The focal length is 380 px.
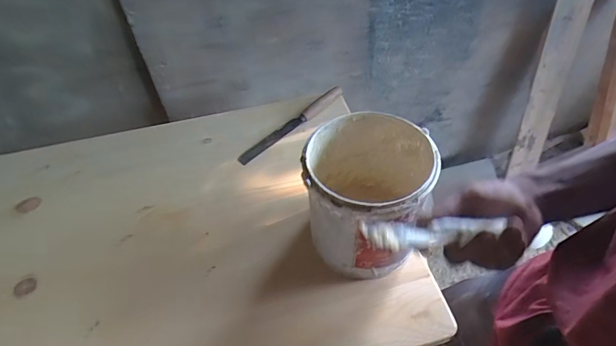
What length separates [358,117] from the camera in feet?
1.891

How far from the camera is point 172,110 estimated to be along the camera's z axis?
1.081 m

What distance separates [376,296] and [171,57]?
86.0 cm

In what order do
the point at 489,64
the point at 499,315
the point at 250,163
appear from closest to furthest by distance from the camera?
the point at 499,315
the point at 250,163
the point at 489,64

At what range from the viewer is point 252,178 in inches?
29.67

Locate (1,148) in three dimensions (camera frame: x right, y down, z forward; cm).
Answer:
(-82.5, -6.7, 102.8)

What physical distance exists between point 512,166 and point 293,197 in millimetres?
1243

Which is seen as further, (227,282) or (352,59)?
(352,59)

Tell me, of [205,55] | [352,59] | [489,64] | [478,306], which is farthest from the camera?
[489,64]

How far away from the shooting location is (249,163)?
78.1 cm

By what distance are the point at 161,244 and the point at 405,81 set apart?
100.5cm

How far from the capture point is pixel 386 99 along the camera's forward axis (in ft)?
4.448

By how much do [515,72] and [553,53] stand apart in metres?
0.209

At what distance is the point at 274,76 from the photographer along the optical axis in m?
1.193

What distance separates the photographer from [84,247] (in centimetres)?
67.7

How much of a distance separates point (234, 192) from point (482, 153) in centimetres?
135.3

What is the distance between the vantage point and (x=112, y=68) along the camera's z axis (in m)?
0.965

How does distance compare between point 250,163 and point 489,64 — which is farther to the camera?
point 489,64

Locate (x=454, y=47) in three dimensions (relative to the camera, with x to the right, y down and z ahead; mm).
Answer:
(507, -433, 1315)

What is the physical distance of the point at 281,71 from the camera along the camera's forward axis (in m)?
1.201

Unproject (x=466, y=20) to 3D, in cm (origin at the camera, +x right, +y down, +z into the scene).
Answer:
(52.4, -50.5, 126.2)

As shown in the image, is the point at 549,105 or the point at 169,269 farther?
the point at 549,105
